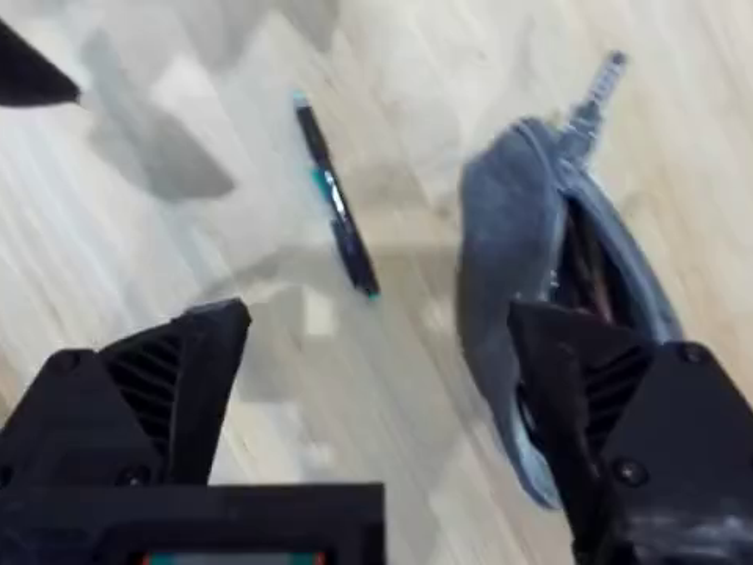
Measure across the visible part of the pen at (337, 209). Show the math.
Physical span ≈ 14.0 cm
Endpoints: (295, 95), (370, 297)
Span in the image = sqrt((370 - 295)^2 + (297 - 95)^2) = 215 px
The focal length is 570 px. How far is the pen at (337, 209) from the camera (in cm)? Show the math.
Depth = focal length * physical span / span in the image = 570 * 14.0 / 215 = 37.1 cm
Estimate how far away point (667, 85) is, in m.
0.390
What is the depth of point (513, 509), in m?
0.401
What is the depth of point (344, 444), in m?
0.390
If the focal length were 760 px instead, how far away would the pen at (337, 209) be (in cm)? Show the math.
Depth = focal length * physical span / span in the image = 760 * 14.0 / 215 = 49.5 cm
